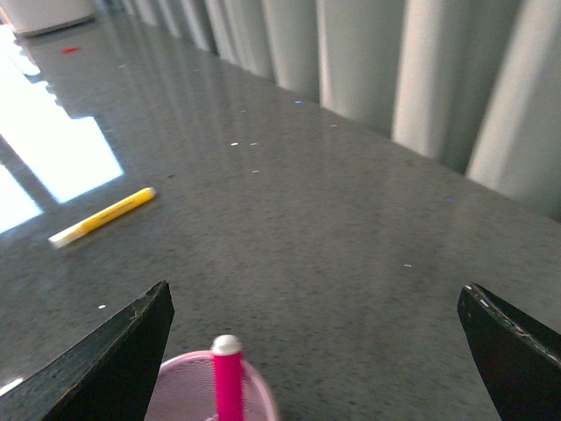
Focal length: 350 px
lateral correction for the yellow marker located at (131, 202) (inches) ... 8 left
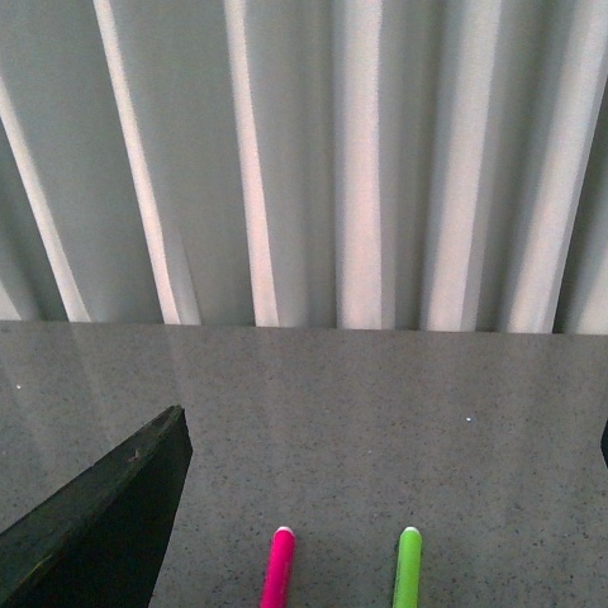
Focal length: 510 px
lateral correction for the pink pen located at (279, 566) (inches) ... 2 left
